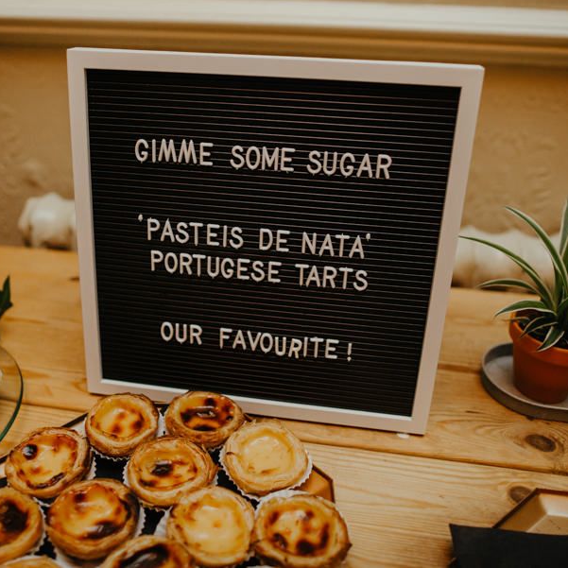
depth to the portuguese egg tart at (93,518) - 49 cm.
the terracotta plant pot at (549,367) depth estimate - 63 cm.
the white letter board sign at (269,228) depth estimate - 58 cm.
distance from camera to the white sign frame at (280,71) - 54 cm.
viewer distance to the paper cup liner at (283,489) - 53 cm.
